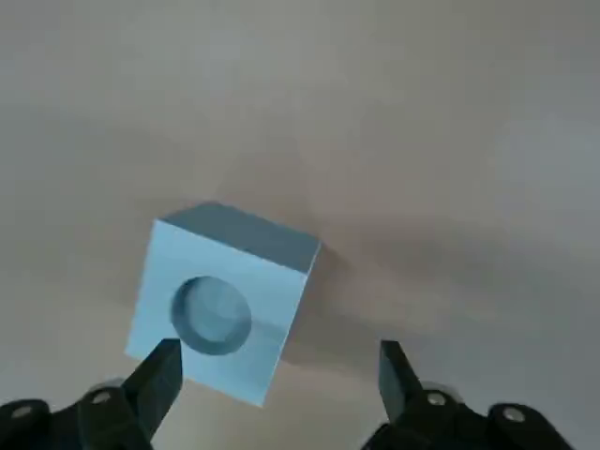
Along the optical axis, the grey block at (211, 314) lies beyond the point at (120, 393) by 12.2 centimeters.
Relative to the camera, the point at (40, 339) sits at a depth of 32.5 centimeters.
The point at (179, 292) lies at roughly 21.5 centimeters from the camera.
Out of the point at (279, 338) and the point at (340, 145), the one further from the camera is the point at (340, 145).
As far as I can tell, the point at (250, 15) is 24.4 centimeters from the camera.
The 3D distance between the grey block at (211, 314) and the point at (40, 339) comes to 21.2 centimeters.
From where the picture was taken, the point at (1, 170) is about 29.5 centimeters away.
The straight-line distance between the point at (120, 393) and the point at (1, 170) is 29.1 centimeters.
